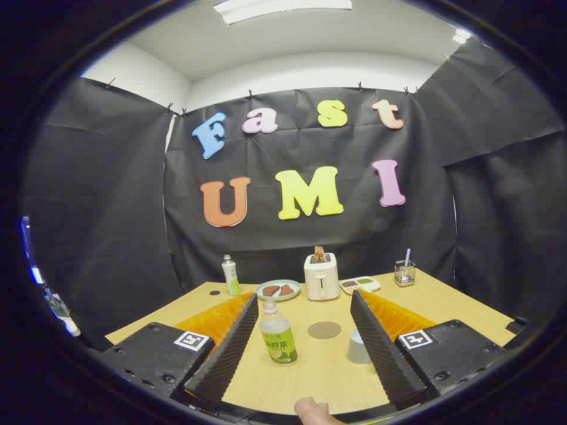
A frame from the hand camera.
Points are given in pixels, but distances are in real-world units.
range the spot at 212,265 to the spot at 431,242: 1286 mm
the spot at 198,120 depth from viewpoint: 1112 mm
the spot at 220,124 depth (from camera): 1105 mm
